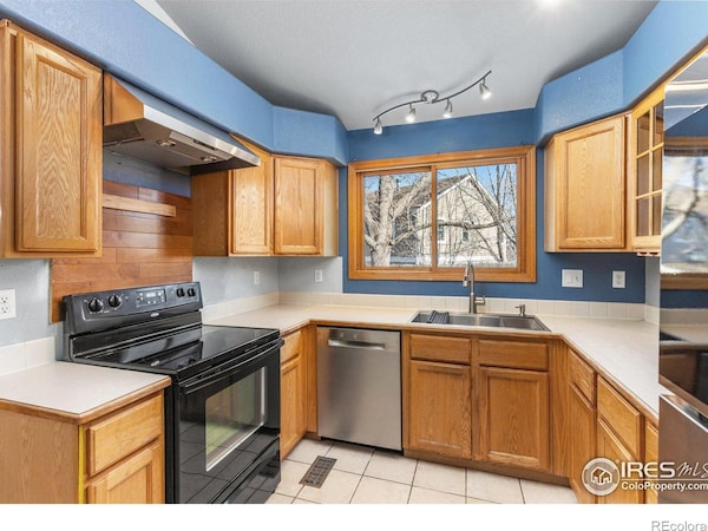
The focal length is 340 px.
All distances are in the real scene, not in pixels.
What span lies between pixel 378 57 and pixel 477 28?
0.53 metres

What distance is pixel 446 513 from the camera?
2.17 ft

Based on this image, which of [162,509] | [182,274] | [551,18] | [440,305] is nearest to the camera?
[162,509]

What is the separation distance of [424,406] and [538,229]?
1526mm

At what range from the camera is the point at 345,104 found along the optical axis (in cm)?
253

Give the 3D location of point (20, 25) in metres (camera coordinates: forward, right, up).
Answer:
(1.10, -1.09, 0.78)

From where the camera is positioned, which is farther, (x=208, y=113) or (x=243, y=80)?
(x=243, y=80)

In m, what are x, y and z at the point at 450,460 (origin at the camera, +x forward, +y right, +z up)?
(2.18, 0.61, -1.23)

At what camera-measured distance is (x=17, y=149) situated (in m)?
1.11

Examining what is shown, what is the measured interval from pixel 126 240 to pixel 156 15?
3.59ft

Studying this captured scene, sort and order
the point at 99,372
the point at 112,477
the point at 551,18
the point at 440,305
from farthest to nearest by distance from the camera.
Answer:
1. the point at 440,305
2. the point at 551,18
3. the point at 99,372
4. the point at 112,477

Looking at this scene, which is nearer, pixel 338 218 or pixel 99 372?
pixel 99 372

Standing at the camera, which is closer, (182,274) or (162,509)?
(162,509)

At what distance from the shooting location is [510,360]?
2.05m

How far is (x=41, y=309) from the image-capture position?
143cm

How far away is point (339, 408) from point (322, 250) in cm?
118

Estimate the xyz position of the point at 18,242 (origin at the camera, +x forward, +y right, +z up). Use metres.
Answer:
(1.12, -1.11, 0.08)

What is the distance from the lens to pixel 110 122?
4.49 ft

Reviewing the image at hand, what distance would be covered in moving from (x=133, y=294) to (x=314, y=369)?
4.01 feet

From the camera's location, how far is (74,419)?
100 centimetres

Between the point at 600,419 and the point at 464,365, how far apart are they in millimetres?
733

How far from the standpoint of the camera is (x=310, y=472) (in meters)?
2.09

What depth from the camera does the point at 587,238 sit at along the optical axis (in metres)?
2.08
